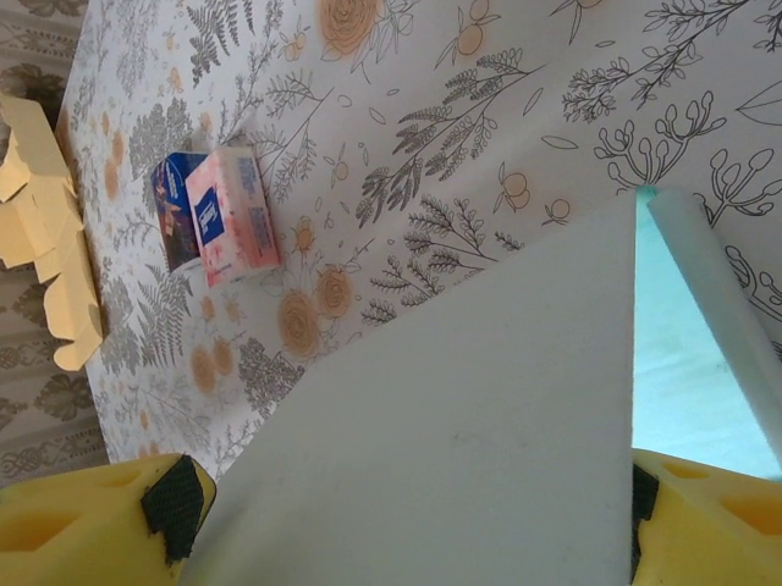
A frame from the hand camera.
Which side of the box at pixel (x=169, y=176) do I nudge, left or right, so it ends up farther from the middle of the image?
right
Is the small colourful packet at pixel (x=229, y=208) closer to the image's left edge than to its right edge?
yes
